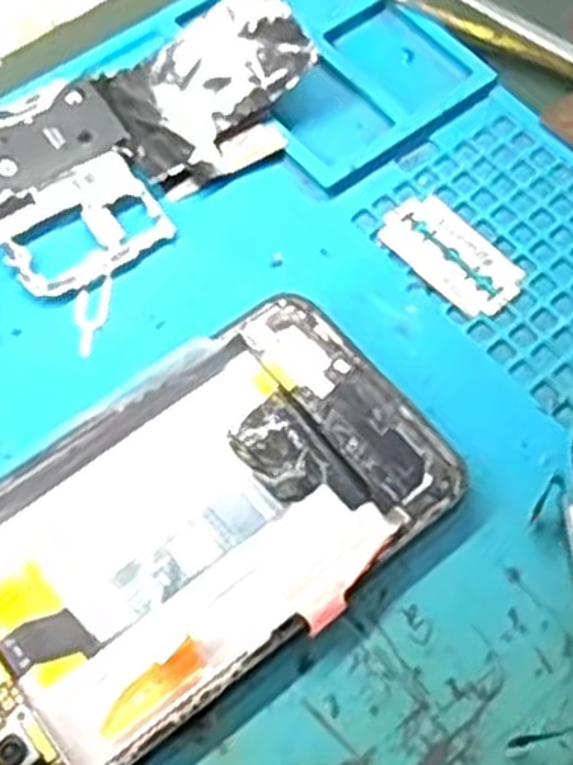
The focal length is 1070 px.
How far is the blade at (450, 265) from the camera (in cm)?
29.9
